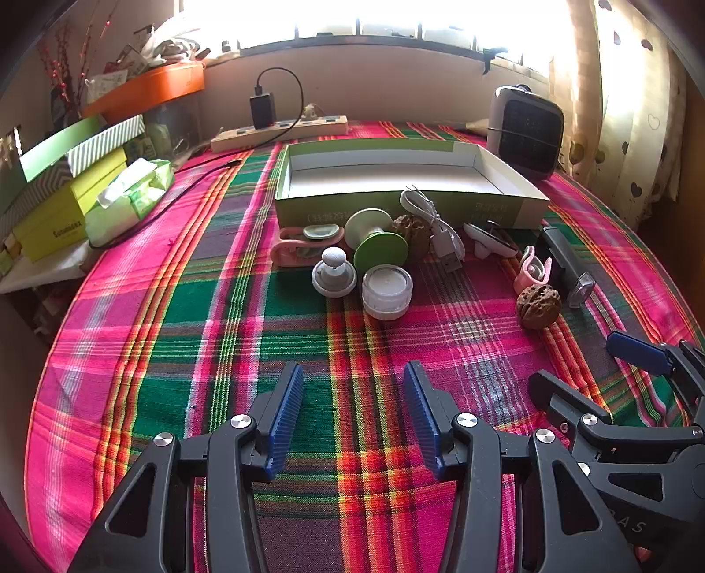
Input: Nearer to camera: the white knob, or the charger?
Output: The white knob.
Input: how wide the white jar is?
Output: 0.026 m, roughly.
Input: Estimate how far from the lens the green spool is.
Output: It's 0.152 m away.
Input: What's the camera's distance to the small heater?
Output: It's roughly 0.260 m from the lens.
